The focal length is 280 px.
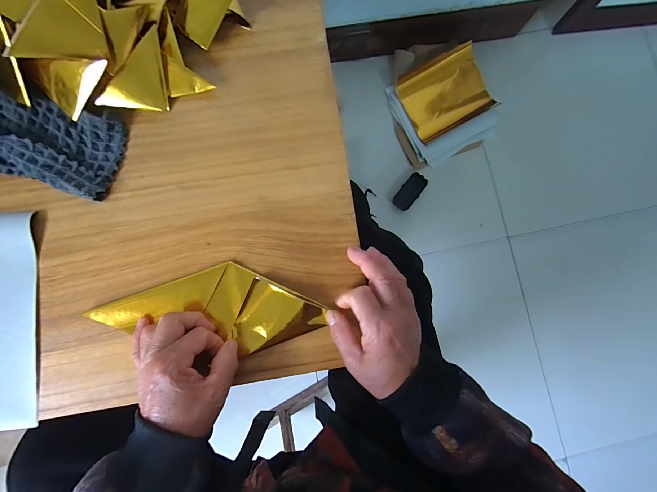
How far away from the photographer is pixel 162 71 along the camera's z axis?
0.988ft

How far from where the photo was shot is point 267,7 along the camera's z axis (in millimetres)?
330

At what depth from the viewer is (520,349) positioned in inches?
32.98

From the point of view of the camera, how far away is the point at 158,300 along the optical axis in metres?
0.294

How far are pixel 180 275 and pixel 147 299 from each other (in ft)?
0.129

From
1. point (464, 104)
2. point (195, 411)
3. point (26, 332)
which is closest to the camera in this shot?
point (195, 411)

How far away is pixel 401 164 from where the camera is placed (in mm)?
782

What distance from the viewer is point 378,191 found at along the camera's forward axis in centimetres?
78.0

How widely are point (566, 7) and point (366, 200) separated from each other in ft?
2.544

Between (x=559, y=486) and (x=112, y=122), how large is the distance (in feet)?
1.766

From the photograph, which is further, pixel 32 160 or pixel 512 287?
pixel 512 287

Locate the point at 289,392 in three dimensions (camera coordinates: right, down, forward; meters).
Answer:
(-0.098, 0.370, 0.717)

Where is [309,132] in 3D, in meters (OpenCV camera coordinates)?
(-0.022, -0.128, 0.320)

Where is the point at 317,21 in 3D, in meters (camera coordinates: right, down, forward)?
(-0.013, -0.261, 0.330)

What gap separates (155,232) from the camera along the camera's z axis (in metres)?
0.302

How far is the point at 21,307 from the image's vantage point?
0.934 feet

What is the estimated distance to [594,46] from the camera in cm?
84.1

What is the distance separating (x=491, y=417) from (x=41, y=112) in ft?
1.705

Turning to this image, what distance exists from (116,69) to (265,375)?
0.352 meters

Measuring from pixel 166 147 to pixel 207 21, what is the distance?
5.59 inches

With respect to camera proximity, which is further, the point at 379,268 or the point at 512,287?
the point at 512,287

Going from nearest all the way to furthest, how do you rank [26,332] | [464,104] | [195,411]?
1. [195,411]
2. [26,332]
3. [464,104]

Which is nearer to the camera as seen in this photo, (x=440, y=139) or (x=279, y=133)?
(x=279, y=133)
